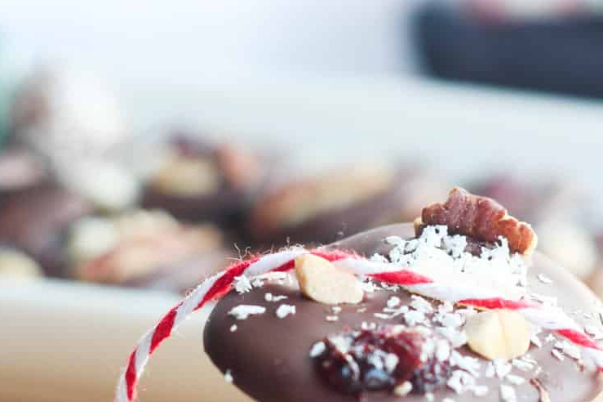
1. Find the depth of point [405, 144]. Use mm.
Approx. 550 mm.
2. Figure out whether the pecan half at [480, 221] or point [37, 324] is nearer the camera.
The pecan half at [480, 221].
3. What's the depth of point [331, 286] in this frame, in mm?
Approx. 245 mm.
